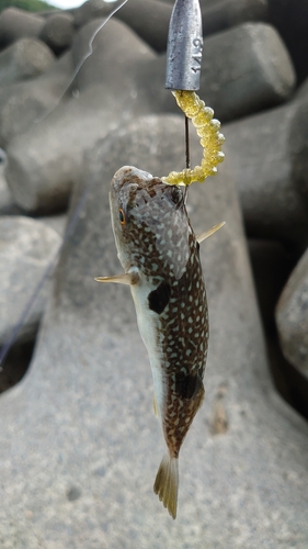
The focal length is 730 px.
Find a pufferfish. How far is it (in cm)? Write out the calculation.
Pixel: (164, 304)
Endpoints: (145, 172), (174, 515)
Size in the image = √((174 - 145)² + (515 - 172)²) = 344 px
Physical size ≈ 11.0 cm
Distance from the camera = focal length · physical size / size in the image = 730 · 11.0 / 344 = 23.3 cm
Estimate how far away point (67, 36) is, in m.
0.346
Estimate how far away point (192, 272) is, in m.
0.233
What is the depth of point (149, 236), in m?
0.232
